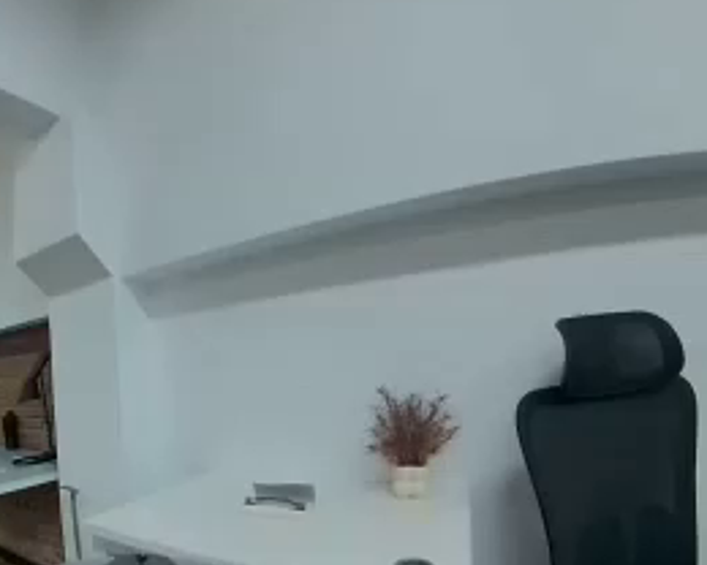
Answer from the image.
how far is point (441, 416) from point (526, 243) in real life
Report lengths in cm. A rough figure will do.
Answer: 50 cm
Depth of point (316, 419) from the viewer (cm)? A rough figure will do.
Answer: 121 cm
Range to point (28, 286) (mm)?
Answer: 1452 mm
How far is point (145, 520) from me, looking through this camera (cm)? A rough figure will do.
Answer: 75 cm
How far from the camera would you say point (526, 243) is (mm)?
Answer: 1176 mm
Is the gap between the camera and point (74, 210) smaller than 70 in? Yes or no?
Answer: yes
